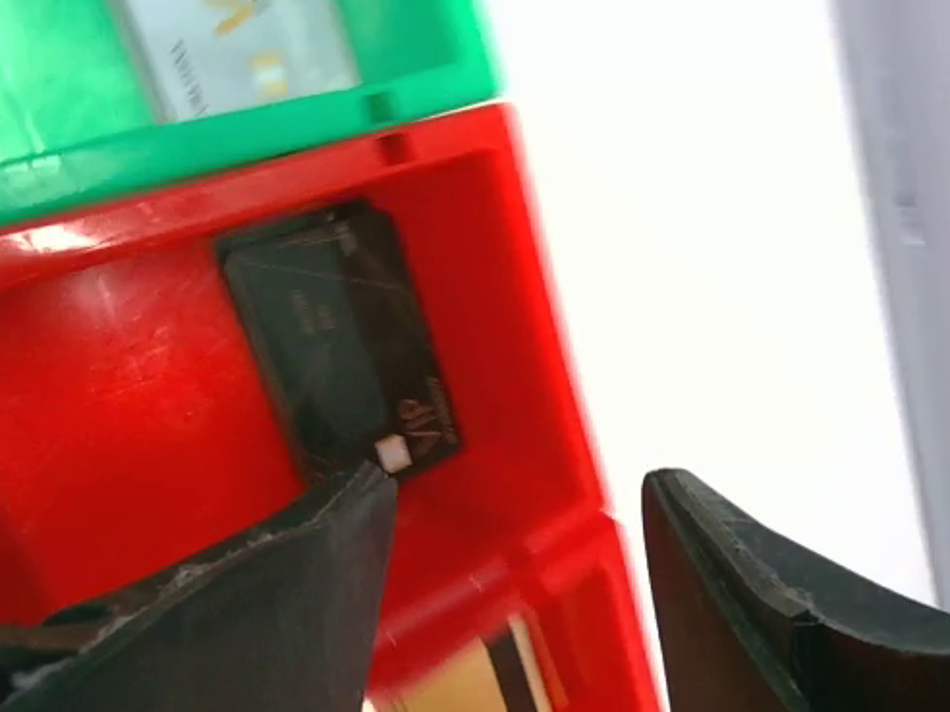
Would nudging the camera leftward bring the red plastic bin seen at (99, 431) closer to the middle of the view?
Yes
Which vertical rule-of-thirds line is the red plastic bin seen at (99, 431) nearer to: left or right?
Left
